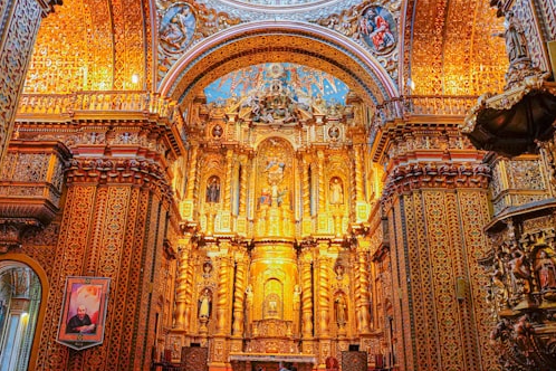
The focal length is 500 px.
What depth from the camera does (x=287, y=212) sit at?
21337 mm

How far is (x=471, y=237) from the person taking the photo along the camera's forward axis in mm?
12125

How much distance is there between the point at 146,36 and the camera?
45.7 feet

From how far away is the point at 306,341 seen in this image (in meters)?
19.5

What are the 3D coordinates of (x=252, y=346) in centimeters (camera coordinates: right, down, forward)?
(-96, 603, 1938)

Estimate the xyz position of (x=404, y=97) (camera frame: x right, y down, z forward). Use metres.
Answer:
(3.52, -2.47, 13.76)

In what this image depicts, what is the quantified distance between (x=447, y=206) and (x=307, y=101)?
11.1m

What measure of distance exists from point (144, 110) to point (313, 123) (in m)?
10.1

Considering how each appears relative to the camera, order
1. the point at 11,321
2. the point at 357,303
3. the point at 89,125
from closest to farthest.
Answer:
the point at 89,125 < the point at 11,321 < the point at 357,303

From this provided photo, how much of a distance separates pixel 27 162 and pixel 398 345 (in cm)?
1030

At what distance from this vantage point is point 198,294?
19.8 meters

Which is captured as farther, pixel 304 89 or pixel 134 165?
pixel 304 89

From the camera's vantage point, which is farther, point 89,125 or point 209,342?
point 209,342

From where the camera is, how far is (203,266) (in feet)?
66.5

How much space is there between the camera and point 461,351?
440 inches

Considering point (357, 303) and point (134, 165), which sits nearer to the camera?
point (134, 165)

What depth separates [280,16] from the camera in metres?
15.8

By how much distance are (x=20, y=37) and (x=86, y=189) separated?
6719 mm

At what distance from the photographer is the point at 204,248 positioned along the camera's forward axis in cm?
2039

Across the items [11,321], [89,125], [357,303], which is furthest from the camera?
[357,303]

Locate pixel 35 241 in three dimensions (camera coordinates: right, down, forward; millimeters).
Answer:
(-5828, 1317, 11989)

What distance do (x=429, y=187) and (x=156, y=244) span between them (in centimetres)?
723

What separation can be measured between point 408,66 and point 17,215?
35.3ft
